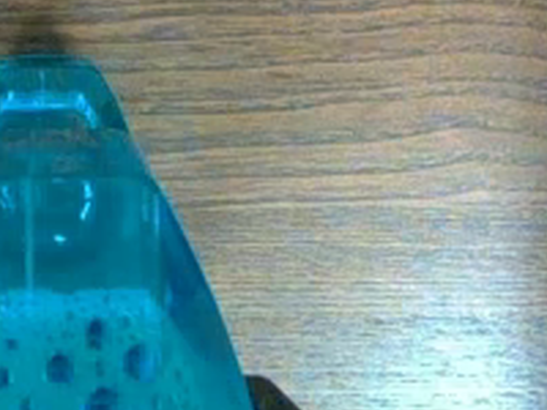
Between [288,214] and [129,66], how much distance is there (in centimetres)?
5.0

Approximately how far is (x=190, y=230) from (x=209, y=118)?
0.086ft

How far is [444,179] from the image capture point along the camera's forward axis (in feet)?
0.724

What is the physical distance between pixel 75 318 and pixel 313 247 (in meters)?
0.152

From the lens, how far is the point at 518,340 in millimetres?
235

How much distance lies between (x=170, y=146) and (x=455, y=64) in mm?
67

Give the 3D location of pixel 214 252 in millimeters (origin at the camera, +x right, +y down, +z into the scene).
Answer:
(-14, 11, 211)

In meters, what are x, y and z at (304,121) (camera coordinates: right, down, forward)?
(0.006, -0.019, 0.209)

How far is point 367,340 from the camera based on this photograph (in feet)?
0.739

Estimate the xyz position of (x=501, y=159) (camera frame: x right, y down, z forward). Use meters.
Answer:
(0.051, -0.011, 0.223)

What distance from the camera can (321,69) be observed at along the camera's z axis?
208 mm

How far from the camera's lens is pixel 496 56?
21.7 centimetres

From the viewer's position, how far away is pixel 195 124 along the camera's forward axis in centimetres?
20.3

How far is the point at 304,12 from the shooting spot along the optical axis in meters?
0.204

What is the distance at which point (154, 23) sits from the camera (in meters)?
0.196

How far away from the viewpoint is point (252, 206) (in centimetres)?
21.1
